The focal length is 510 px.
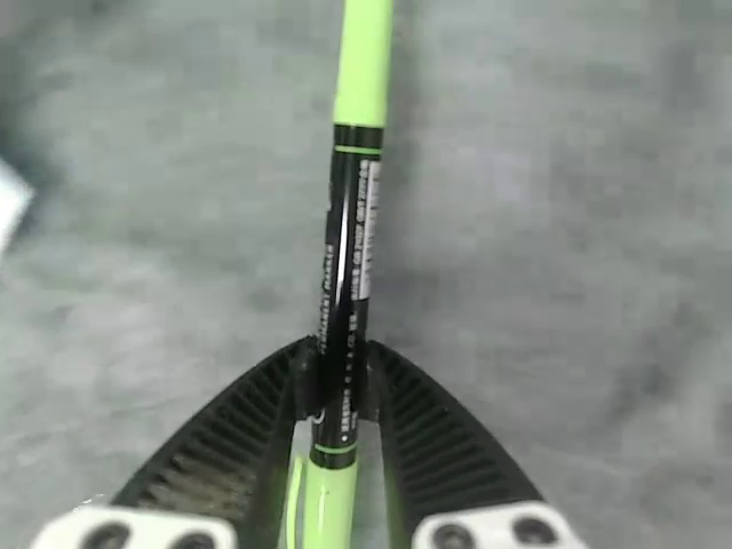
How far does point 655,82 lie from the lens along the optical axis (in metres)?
0.116

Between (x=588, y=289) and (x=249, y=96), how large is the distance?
92 millimetres

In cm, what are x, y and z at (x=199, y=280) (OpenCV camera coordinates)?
(-4.2, 0.1, 12.3)

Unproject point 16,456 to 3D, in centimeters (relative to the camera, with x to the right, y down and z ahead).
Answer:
(-9.3, 4.7, 13.3)

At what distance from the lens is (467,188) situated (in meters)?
0.121

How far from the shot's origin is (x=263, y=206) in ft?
0.393

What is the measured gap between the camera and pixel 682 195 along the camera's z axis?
0.123 m

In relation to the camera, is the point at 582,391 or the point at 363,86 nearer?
the point at 363,86

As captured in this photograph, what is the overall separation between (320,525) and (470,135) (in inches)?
3.88

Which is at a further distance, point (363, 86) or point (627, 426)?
point (627, 426)

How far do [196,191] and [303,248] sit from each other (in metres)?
0.027

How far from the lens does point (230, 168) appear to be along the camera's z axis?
11.7 centimetres

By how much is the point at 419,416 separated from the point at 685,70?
0.096m

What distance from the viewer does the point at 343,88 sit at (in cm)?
10.3

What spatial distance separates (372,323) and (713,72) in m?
0.096

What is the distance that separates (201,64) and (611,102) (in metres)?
0.091

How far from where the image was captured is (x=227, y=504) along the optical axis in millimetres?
80

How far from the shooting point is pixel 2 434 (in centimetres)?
13.1

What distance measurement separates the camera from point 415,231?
0.123m

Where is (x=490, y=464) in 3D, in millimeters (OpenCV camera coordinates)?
(20, 33, 90)
